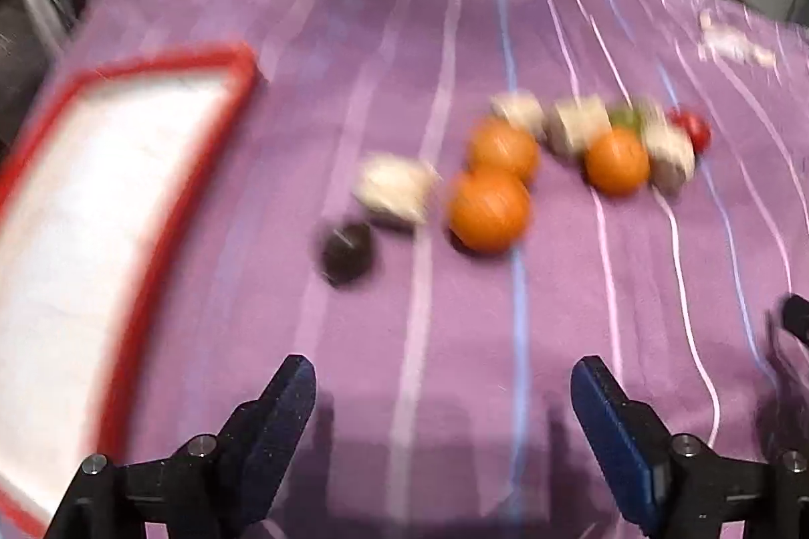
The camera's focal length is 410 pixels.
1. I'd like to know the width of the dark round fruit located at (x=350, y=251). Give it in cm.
2.3 cm
